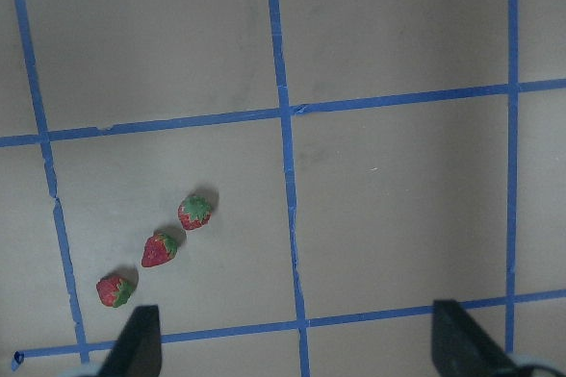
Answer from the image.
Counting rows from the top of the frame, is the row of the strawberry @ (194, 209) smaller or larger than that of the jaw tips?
smaller
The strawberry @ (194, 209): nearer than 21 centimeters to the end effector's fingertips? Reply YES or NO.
NO
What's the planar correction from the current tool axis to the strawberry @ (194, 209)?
8.0 centimeters to the left, 2.9 centimeters down
